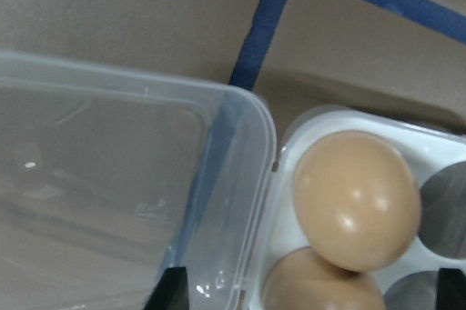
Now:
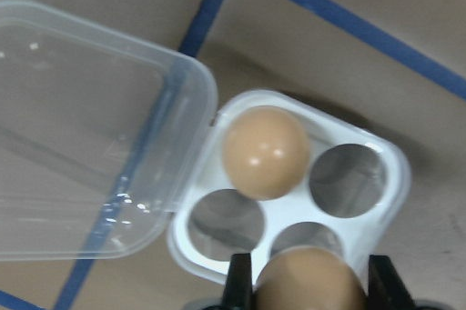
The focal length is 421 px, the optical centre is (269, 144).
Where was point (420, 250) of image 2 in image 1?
out of view
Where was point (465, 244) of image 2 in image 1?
out of view
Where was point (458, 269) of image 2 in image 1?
out of view
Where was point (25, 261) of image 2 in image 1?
out of view
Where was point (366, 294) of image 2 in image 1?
on the gripper
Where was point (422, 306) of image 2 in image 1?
on the gripper
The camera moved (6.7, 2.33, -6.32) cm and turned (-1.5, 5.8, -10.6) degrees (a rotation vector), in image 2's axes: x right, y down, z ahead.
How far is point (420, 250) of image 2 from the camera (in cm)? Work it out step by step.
Match in image 1: out of view, so can't triangulate
Estimated depth ≈ 28.3 cm
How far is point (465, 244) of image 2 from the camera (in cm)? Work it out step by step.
Match in image 1: out of view, so can't triangulate
Estimated depth ≈ 28.4 cm
